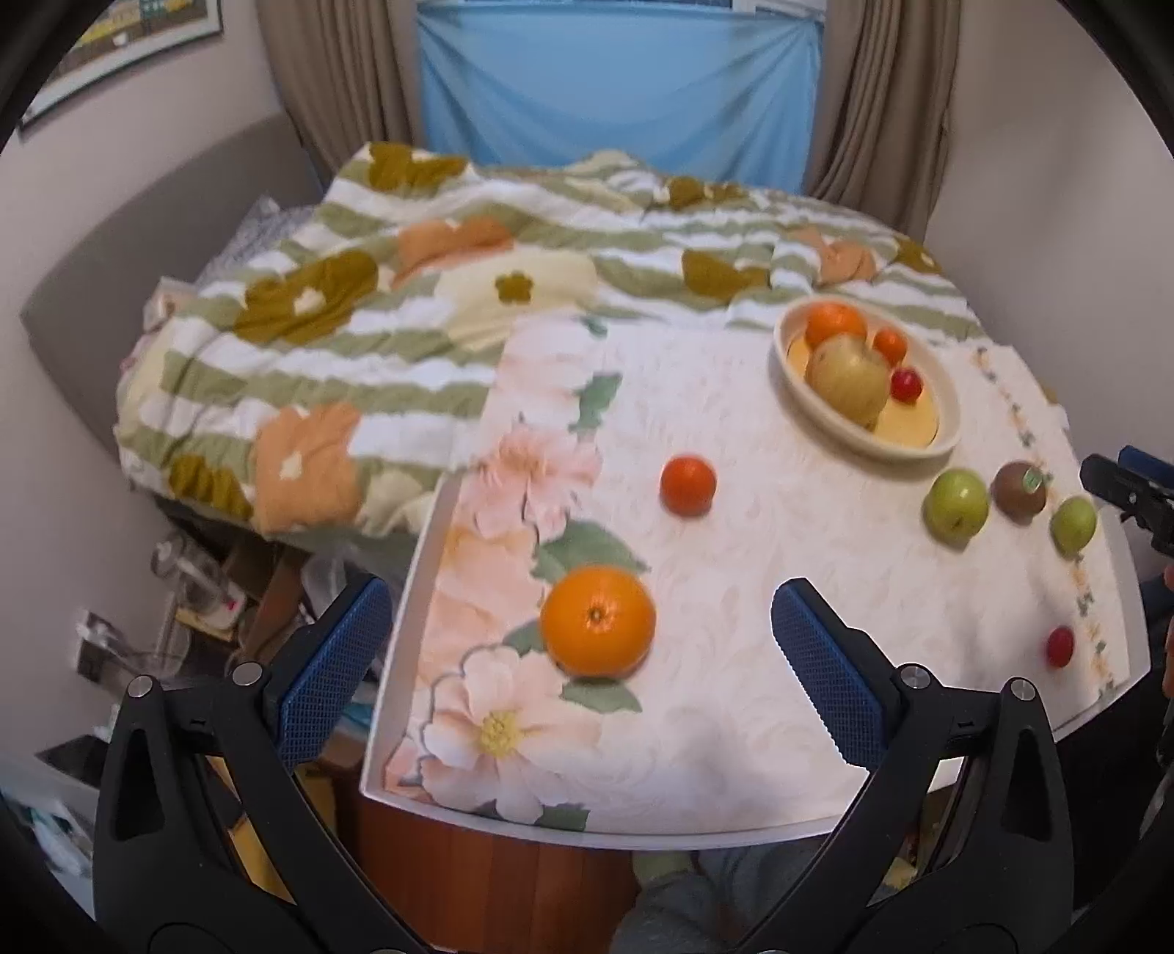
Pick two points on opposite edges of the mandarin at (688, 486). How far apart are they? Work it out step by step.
Real span ≈ 3.6 cm
Endpoints: (659, 483), (716, 489)
Apparent span = sqrt((716 - 659)^2 + (489 - 483)^2) = 57 px
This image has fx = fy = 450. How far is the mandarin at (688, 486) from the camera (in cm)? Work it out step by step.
Depth = focal length * real span / apparent span = 450 * 3.6 / 57 = 28.4 cm
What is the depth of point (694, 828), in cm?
16.4
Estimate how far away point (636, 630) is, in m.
0.206
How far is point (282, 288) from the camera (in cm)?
72.7
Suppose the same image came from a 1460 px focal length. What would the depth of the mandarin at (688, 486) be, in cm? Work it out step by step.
Depth = focal length * real span / apparent span = 1460 * 3.6 / 57 = 92.2 cm
